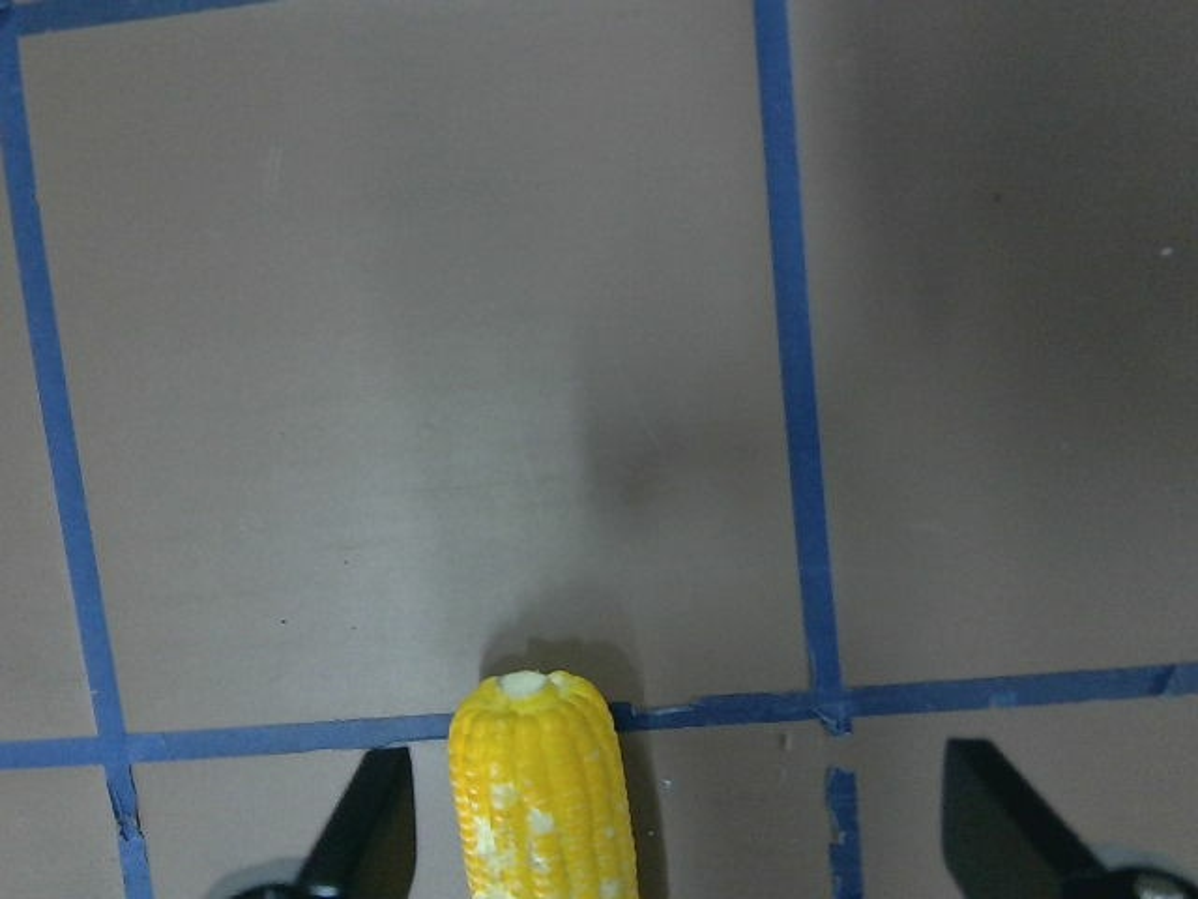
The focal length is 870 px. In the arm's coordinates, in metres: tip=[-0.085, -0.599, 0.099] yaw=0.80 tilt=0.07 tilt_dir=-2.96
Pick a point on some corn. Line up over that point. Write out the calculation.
Corn: pixel (534, 750)
Spot straight below the gripper: (668, 608)
Error right in the picture: about -0.037 m
Error up in the picture: about -0.028 m
Picture right, in the arm's axes = (cos(yaw), sin(yaw)) = (cos(0.80), sin(0.80)) = (0.697, 0.717)
Picture up, in the arm's axes = (-sin(yaw), cos(yaw)) = (-0.717, 0.697)
Move = error right * picture right + error up * picture up = -0.037 * (0.697, 0.717) + (-0.028) * (-0.717, 0.697) = (-0.006, -0.046) m
New position = tip + move = (-0.085, -0.599) + (-0.006, -0.046) = (-0.091, -0.645) m
Distance to move = sqrt((-0.006)^2 + (-0.046)^2) = 0.046 m
Already lined up (within 0.02 m)? 0.046 >= 0.02, so no
